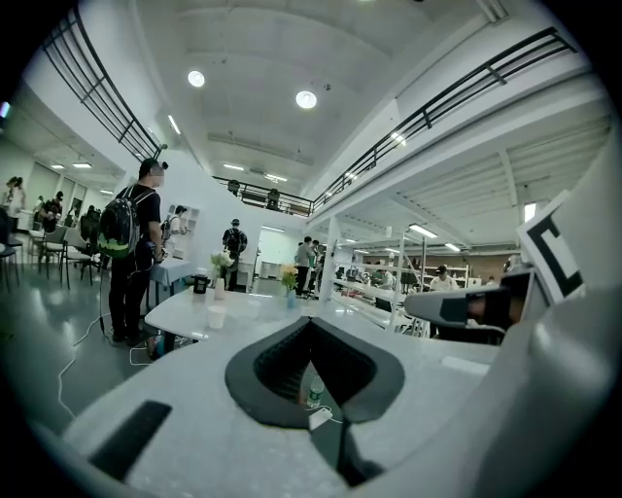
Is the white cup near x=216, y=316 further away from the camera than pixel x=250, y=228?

Nope

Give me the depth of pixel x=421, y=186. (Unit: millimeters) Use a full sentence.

In this image, the depth of pixel x=421, y=186 is roughly 2224mm.

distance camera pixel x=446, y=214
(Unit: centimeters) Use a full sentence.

The depth of pixel x=446, y=214 is 283.7cm.

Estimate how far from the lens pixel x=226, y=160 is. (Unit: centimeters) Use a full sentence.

Pixel x=226, y=160 is at a depth of 577.1cm.

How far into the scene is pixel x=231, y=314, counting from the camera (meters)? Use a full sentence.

Pixel x=231, y=314 has a depth from the camera of 0.642m.

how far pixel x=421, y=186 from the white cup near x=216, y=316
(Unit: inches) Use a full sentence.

distance from pixel x=421, y=186 to the white cup near x=216, y=316 is roughly 127.9in

